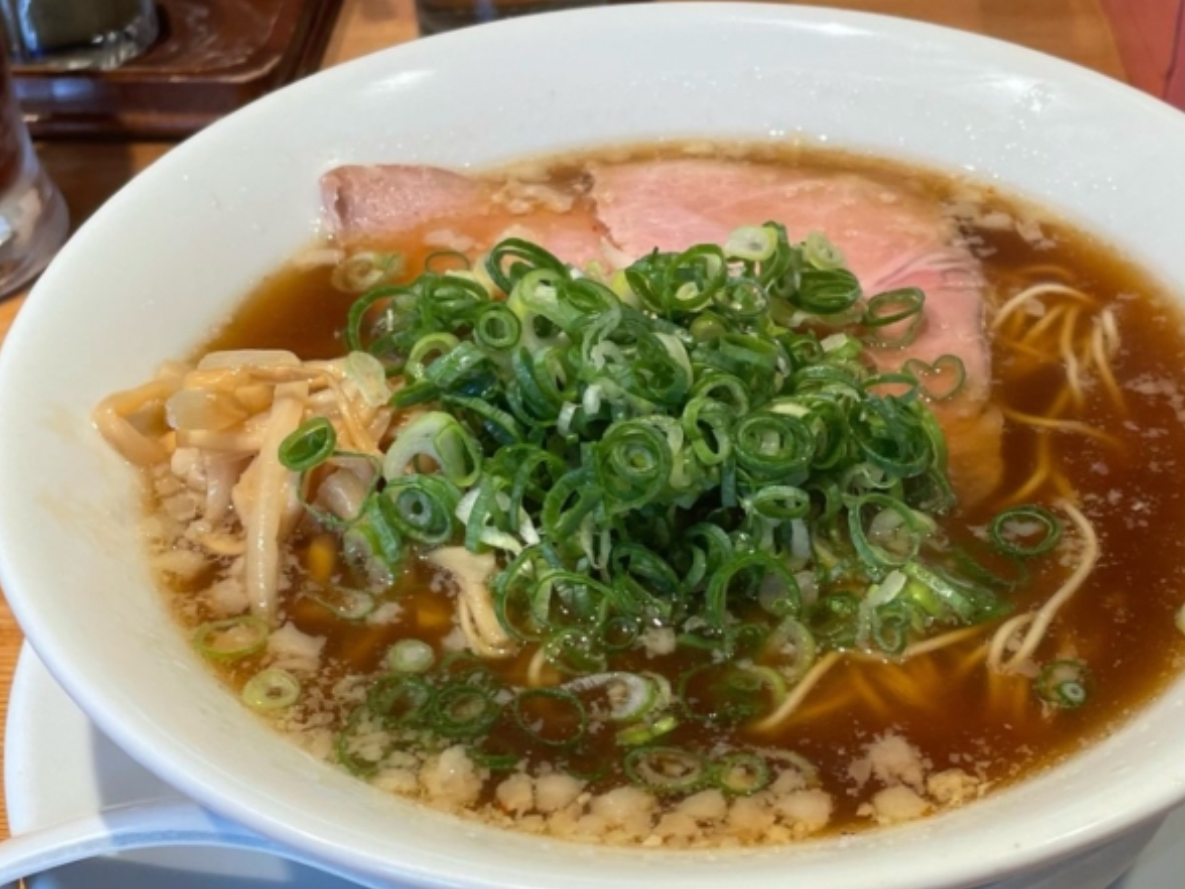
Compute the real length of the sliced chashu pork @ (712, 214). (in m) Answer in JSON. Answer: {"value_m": 0.123}
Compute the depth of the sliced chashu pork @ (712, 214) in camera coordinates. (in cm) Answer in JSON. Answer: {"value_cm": 43.6}
